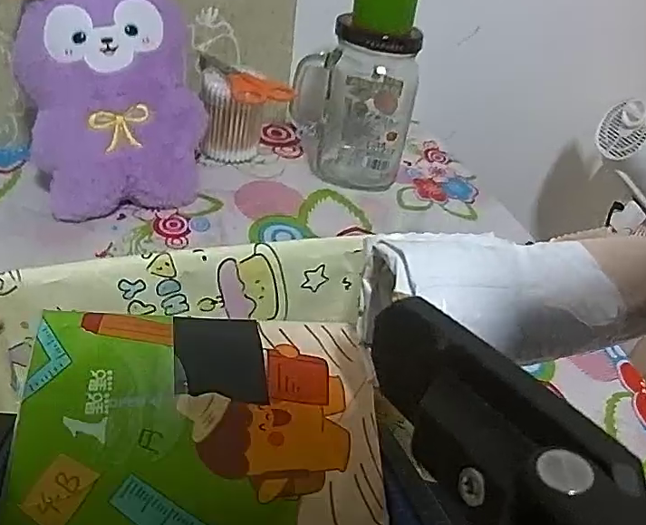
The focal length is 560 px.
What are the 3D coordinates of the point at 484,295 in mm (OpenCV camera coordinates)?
(31, 6, 104)

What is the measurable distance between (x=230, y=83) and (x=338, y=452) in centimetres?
39.7

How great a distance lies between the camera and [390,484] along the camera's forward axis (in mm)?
95

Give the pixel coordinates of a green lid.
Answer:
(388,1)

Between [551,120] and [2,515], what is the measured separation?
2.613ft

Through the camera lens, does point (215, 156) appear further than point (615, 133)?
No

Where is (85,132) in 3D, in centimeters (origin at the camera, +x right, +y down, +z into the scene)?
(-16.6, -9.4, 36.3)

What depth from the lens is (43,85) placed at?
358mm

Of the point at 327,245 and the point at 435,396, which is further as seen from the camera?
the point at 327,245

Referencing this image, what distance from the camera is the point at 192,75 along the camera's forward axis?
0.47 meters

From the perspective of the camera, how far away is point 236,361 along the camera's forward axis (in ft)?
0.34

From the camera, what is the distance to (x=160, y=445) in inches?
3.55

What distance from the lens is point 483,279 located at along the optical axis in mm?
105

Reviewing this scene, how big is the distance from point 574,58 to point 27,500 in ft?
2.60

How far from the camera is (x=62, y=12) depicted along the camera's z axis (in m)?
0.35

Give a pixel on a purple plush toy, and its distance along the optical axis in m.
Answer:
[109, 89], 0.361 m

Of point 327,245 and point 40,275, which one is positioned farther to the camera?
point 327,245

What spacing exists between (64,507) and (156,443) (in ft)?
0.07

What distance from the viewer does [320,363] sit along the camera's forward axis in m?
0.11
